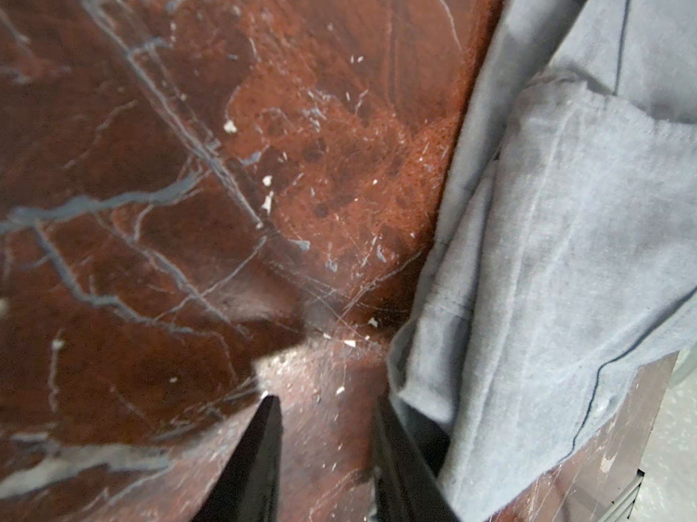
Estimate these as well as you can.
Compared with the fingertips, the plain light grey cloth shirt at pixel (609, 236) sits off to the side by 4.4 in to the right.
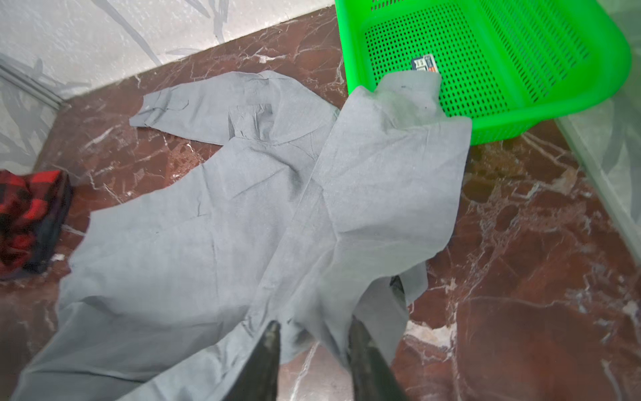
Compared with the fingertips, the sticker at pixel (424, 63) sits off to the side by 7.7 in to the right.
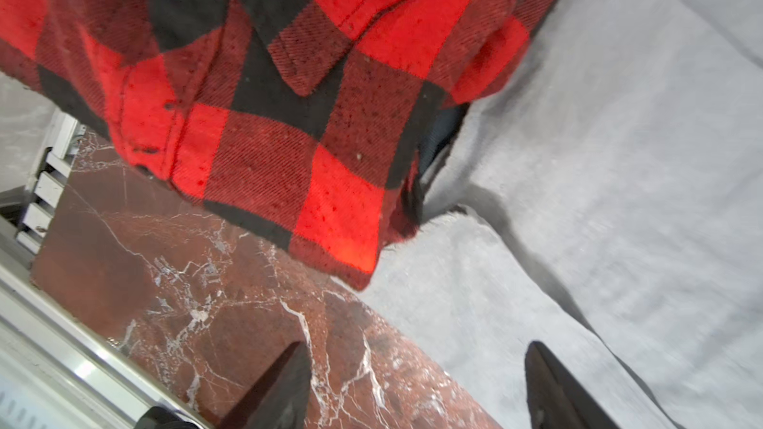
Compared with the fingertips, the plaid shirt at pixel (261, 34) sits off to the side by 2.1 in to the left.
